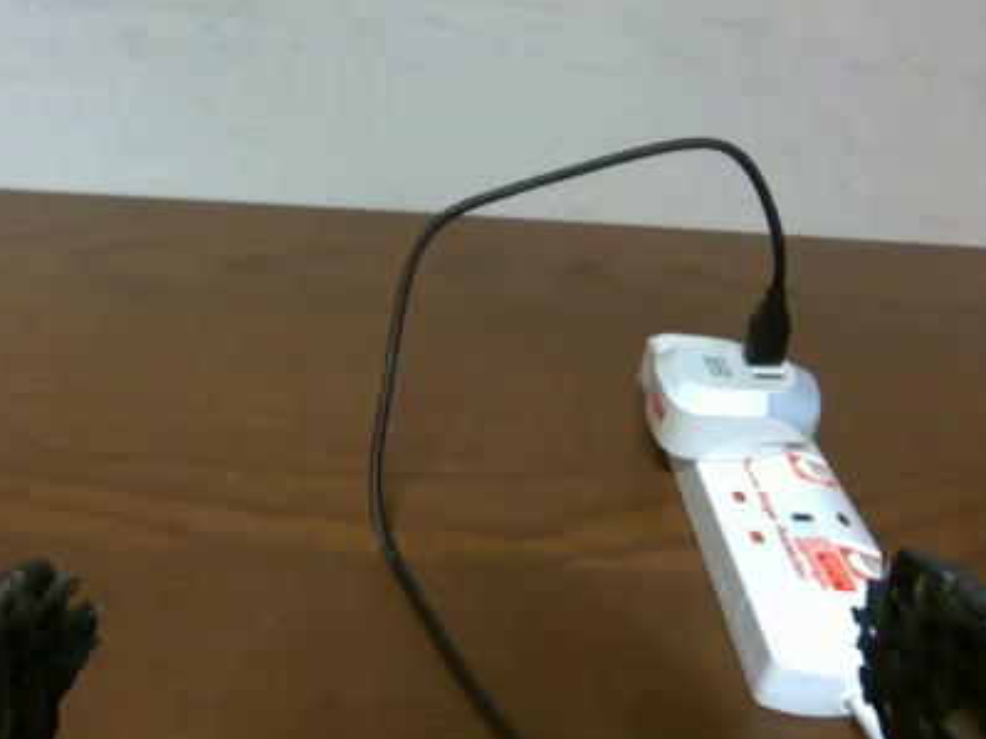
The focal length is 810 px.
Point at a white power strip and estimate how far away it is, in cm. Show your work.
Position in the image: (792, 552)
Opposite edges: (707, 338), (850, 712)
Size in pixels = √((850 - 707)² + (712 - 338)²) = 400 px
Real size ≈ 15.7 cm
Depth = focal length × real size / size in pixels = 810 × 15.7 / 400 = 31.8 cm
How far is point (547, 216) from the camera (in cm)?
60.3
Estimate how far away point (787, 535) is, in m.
0.307
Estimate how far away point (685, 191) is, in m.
0.590
